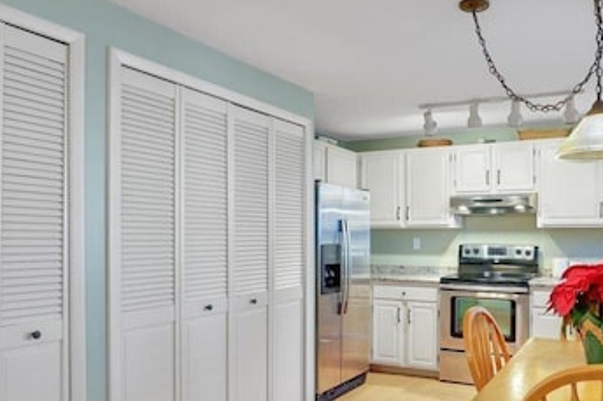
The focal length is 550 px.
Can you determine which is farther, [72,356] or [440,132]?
[440,132]

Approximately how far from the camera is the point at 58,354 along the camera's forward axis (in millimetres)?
2485

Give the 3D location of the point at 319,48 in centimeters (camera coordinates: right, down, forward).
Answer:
(12, -86, 326)

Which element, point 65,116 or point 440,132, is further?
point 440,132

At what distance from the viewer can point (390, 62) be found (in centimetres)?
343

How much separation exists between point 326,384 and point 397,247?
200 cm

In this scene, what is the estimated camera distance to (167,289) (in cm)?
300

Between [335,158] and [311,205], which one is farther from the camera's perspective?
[335,158]

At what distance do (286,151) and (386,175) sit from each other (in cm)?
187

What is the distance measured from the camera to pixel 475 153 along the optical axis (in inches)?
201

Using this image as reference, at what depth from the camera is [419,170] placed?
538 centimetres

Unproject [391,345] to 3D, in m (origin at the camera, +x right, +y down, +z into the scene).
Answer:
(0.87, 1.40, 5.14)

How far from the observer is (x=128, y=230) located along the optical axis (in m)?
2.83

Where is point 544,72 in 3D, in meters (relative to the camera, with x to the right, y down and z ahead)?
(1.57, -0.83, 3.45)

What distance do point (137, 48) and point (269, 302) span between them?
1.72 m

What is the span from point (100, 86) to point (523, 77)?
8.36ft

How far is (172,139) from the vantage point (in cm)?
308

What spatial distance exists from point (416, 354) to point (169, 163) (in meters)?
3.08

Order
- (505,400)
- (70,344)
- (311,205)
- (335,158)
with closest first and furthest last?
1. (505,400)
2. (70,344)
3. (311,205)
4. (335,158)

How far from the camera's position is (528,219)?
5.09 m

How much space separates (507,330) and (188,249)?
2.88 meters

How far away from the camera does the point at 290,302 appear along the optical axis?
3930mm

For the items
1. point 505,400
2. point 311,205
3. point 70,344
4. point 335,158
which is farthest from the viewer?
point 335,158
